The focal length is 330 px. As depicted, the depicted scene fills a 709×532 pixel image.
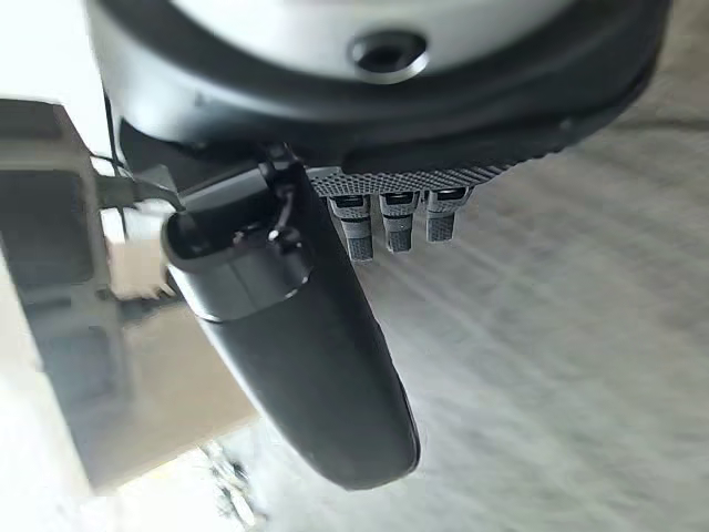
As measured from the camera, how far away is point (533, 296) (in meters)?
0.530

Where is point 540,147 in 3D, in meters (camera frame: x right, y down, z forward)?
(0.034, -0.024, 0.061)

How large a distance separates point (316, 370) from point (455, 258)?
0.571 metres

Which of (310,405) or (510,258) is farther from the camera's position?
(510,258)

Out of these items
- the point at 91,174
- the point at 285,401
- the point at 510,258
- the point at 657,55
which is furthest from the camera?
the point at 510,258

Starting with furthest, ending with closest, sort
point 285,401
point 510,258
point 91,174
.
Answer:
point 510,258 > point 91,174 > point 285,401

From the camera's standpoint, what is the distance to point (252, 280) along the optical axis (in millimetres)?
63

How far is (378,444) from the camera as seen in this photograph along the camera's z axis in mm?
89

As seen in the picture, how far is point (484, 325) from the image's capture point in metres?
0.587

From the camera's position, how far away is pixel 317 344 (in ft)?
0.240

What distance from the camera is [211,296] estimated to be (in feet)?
0.205

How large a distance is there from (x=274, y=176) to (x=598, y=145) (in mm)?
557

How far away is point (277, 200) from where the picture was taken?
0.063m

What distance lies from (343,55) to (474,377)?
64.5 centimetres

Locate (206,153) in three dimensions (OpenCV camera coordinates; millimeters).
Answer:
(-26, -22, 59)

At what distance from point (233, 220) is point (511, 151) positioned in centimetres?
5.4

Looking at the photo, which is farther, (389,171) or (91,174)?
(91,174)

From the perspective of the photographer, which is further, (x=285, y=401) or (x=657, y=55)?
(x=285, y=401)

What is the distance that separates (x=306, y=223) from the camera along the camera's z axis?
0.212ft

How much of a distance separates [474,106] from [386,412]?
7.3 cm

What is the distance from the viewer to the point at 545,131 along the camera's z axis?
5.8 centimetres

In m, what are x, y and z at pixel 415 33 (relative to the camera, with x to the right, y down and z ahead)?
(0.008, -0.032, 0.044)

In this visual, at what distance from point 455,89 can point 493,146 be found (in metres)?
0.016
